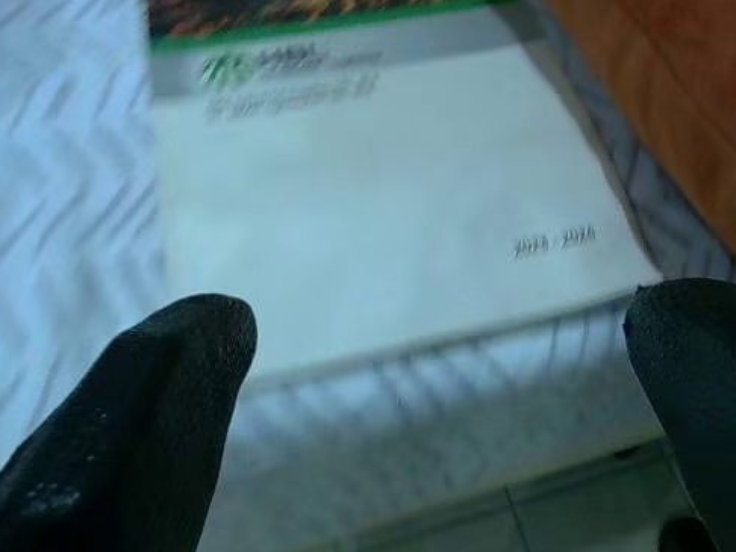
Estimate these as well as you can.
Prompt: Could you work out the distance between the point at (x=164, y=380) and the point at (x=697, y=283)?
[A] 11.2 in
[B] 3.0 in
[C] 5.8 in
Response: B

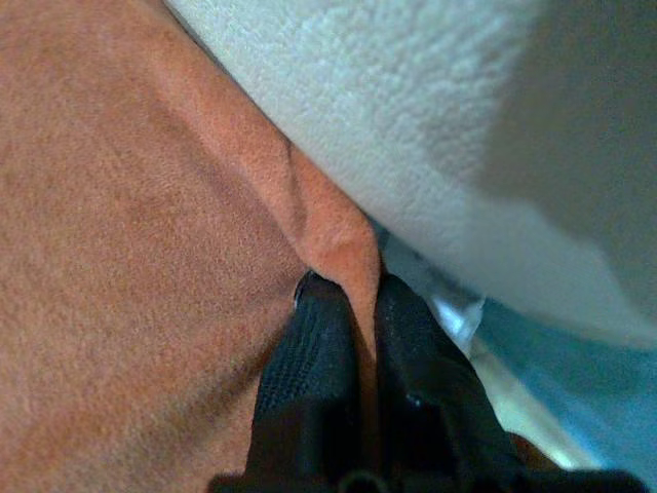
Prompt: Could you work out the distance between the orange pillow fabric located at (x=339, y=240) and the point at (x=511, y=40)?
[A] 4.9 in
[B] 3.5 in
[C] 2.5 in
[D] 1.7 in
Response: D

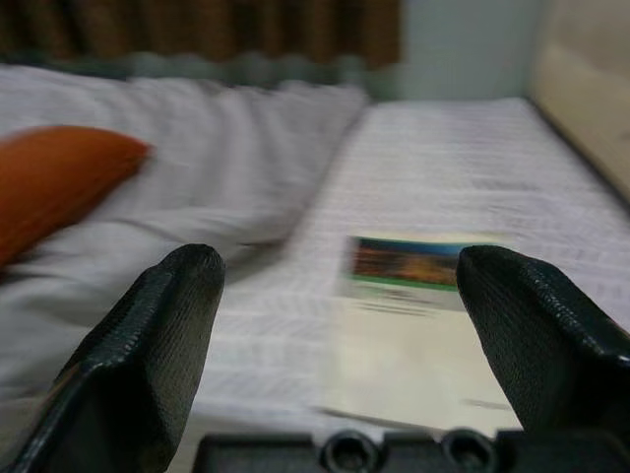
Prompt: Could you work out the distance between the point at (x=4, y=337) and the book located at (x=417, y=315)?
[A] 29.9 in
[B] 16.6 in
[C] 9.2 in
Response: C

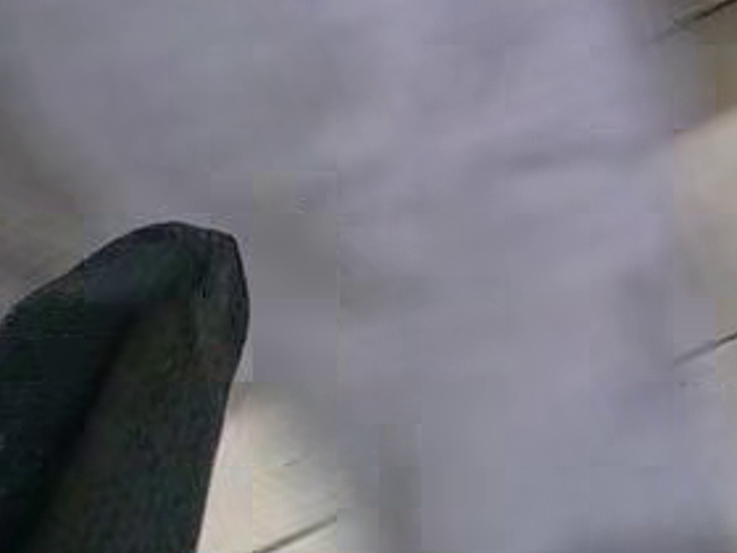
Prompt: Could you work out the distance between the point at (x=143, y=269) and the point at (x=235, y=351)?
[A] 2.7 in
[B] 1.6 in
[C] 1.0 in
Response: C

